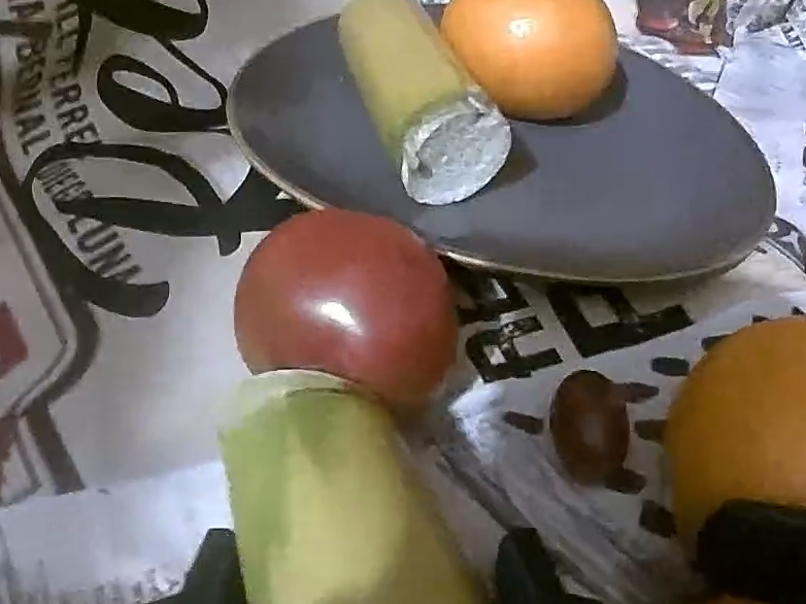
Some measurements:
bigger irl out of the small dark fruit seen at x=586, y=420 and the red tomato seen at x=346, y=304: the red tomato
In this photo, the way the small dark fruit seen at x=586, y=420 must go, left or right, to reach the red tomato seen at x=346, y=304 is left.
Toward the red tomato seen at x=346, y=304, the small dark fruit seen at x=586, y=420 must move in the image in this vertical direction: up.
